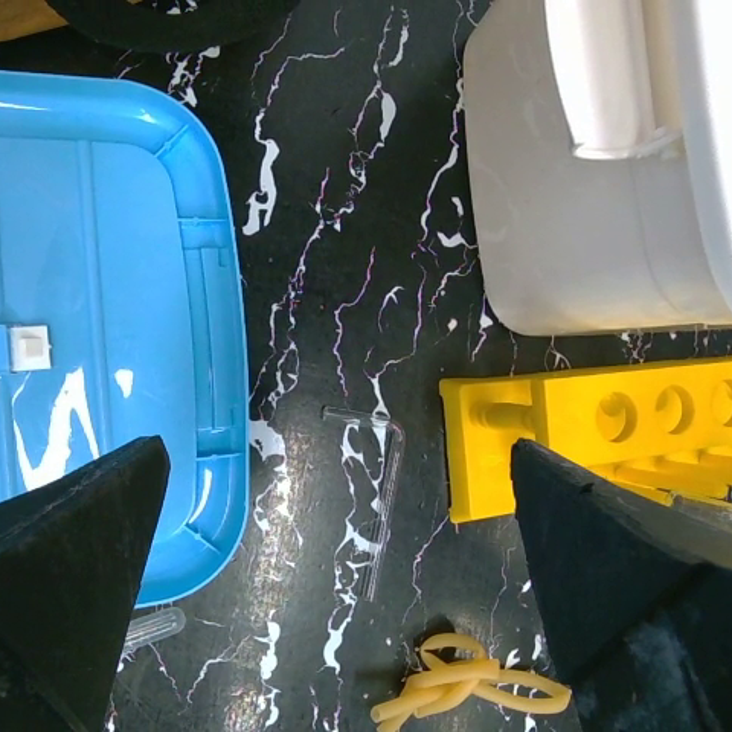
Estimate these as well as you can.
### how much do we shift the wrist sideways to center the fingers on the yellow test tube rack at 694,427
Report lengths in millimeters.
160 mm to the right, approximately.

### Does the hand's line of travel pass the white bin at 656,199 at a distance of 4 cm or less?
no

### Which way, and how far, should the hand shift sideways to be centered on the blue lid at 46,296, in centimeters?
Roughly 13.3 cm to the left for the blue lid at 46,296.

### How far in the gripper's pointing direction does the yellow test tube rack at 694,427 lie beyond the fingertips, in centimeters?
The yellow test tube rack at 694,427: 7.2 cm.

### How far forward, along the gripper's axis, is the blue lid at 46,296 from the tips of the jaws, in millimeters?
117 mm forward.

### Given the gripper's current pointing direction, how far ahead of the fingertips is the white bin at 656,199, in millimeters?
Still 94 mm.

